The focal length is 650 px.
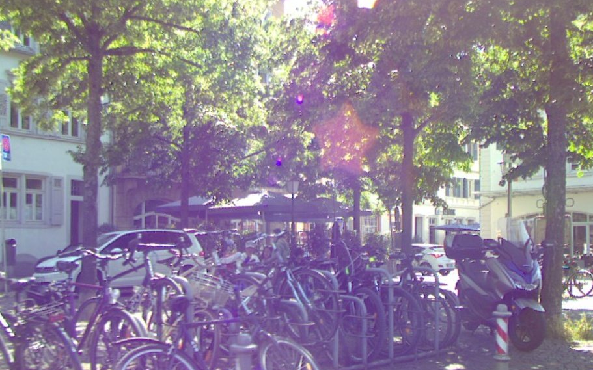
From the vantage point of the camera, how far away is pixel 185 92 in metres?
11.7

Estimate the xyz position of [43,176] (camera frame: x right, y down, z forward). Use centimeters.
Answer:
(-935, -32, 2334)

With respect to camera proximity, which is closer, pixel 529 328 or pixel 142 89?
pixel 529 328

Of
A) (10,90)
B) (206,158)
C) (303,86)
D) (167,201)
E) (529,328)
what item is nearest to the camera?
(529,328)

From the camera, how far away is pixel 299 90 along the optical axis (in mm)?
9641

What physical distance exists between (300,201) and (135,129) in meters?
6.49

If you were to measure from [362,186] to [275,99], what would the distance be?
15.1m

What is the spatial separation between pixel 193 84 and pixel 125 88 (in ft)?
5.19

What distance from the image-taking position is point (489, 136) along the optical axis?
971cm

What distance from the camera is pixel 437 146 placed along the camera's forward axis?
16073 mm

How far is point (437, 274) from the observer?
272 inches

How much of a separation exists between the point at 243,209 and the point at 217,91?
44.3 feet

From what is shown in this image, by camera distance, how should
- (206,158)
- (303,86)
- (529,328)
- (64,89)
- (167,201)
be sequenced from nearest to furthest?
1. (529,328)
2. (303,86)
3. (64,89)
4. (206,158)
5. (167,201)

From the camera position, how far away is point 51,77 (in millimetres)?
11266

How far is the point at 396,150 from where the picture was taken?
1905 centimetres

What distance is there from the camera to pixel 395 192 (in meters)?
16.9

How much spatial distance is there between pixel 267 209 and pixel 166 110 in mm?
10941

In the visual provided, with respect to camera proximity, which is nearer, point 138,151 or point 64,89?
point 64,89

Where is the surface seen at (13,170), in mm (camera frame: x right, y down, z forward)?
(-10027, -498, 22348)

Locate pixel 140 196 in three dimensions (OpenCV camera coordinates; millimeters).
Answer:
(-6617, 461, 26926)

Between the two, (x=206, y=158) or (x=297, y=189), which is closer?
(x=206, y=158)

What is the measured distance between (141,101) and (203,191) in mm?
9413

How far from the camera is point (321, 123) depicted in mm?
13983
